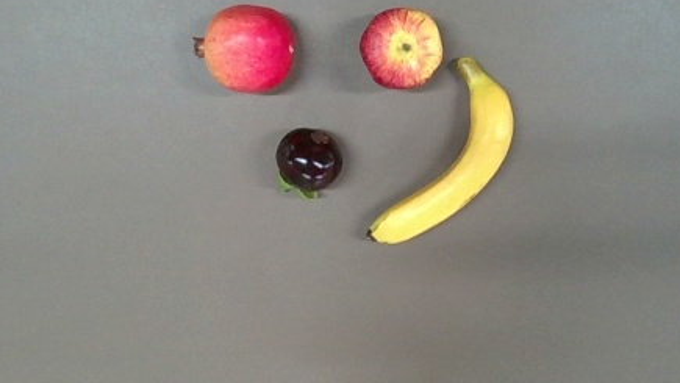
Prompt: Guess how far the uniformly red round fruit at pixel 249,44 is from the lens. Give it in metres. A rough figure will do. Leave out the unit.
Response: 0.51

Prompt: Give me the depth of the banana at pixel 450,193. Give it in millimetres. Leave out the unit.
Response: 562

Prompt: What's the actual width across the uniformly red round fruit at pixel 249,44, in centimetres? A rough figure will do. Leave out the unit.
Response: 8

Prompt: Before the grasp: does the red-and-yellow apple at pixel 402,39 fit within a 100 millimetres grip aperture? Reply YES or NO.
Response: YES

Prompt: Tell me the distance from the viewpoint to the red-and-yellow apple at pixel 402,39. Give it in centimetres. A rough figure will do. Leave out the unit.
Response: 50

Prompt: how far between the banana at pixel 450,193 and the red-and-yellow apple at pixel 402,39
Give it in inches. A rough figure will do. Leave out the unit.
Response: 6

